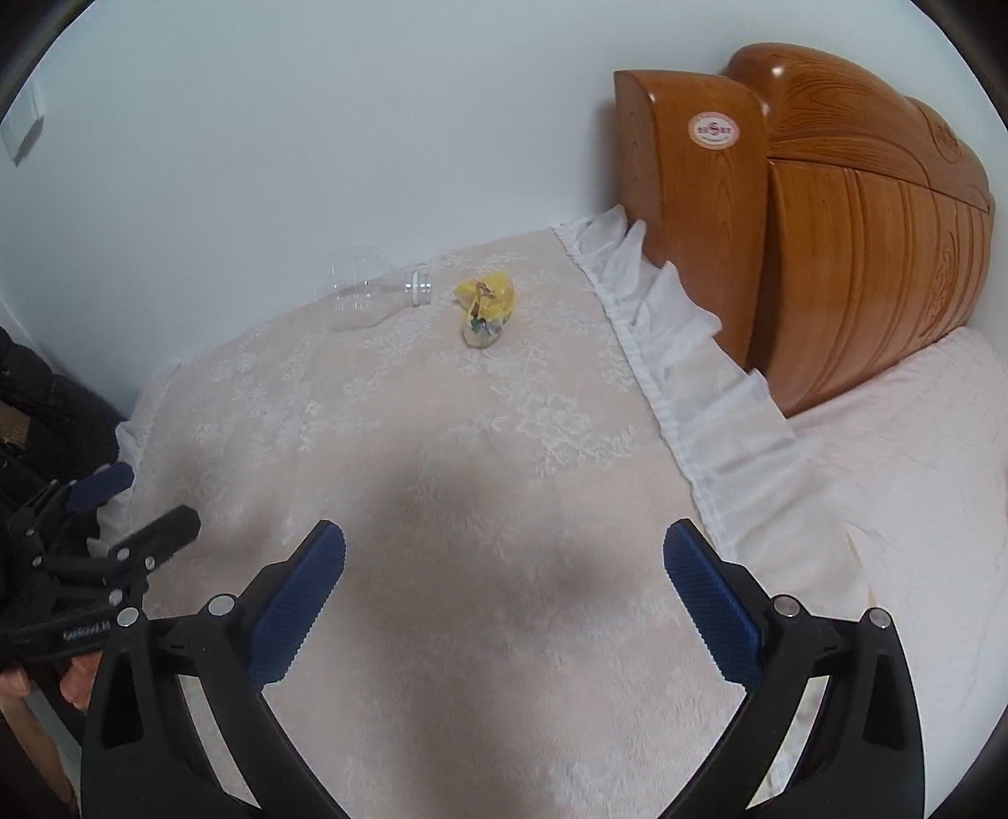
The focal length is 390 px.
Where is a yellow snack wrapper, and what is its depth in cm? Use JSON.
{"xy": [484, 297], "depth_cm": 30.1}
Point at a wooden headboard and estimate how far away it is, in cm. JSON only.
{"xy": [789, 220], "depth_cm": 28.3}
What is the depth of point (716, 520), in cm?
19.8
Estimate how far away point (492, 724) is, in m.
0.159
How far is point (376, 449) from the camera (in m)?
0.279
